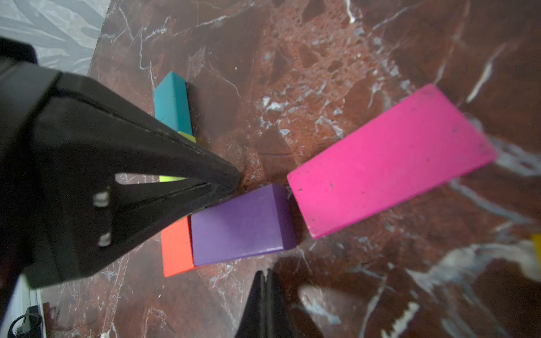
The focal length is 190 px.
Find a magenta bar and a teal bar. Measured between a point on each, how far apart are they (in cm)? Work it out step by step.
Magenta bar: at (389, 158), depth ≈ 6.7 cm
Teal bar: at (172, 102), depth ≈ 15.3 cm
Offset across the image ≈ 12.7 cm
Depth offset = 15.3 - 6.7 = 8.6 cm
Distance = √(offset across the image² + depth offset²) = √(12.7² + 8.6²) = 15.3 cm
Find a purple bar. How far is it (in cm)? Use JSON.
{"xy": [239, 225], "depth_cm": 9.7}
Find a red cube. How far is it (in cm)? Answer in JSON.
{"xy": [175, 249], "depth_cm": 12.1}
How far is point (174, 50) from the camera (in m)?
0.199
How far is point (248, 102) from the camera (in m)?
0.128
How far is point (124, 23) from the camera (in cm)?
30.7
